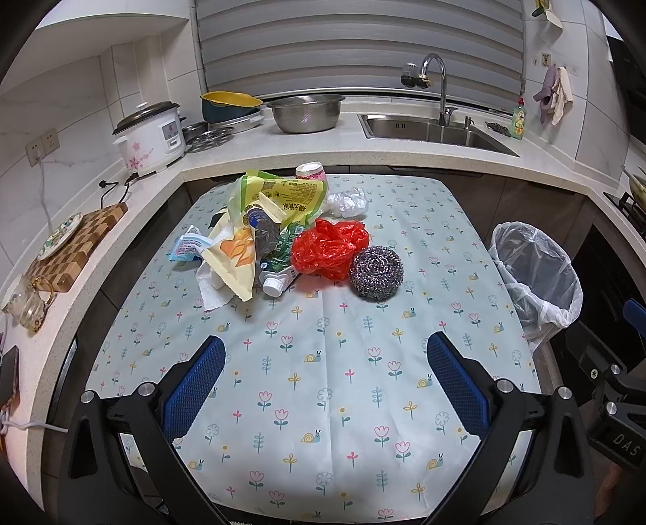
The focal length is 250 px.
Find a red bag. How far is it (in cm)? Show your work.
Pixel: (326, 248)
Opposite edges: (292, 247), (358, 251)
Apparent span = √((358 − 292)² + (251 − 247)²) = 66 px
True span ≈ 8.8 cm
Distance = focal length × true span ÷ apparent span = 250 × 8.8 ÷ 66 = 33.3 cm
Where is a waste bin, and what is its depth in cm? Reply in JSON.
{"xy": [537, 272], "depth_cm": 43.5}
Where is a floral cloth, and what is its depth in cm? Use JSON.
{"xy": [326, 418], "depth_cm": 22.6}
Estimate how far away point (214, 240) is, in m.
0.378
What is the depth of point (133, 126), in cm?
51.3
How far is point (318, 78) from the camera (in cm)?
92.1
